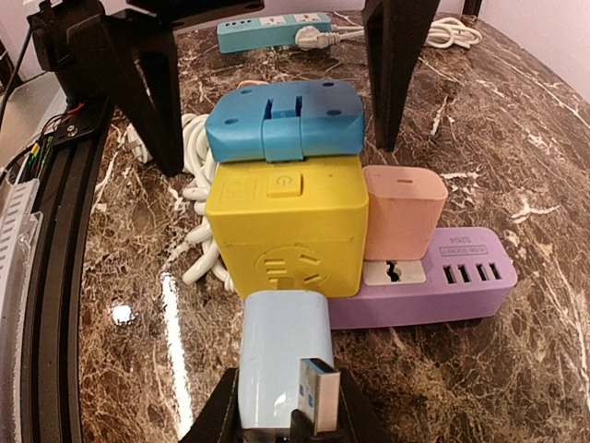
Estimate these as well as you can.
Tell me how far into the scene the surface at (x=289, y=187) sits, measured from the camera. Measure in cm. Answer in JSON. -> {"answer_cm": 11.1}
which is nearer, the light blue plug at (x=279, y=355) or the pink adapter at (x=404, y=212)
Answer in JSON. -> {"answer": "light blue plug"}
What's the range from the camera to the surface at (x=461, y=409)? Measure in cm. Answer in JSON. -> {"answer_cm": 14.3}
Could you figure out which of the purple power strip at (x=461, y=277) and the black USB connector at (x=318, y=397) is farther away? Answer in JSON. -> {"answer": "purple power strip"}
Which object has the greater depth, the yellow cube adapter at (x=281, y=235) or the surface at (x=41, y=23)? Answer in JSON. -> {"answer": "surface at (x=41, y=23)"}
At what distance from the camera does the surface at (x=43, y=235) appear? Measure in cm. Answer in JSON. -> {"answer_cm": 22.6}
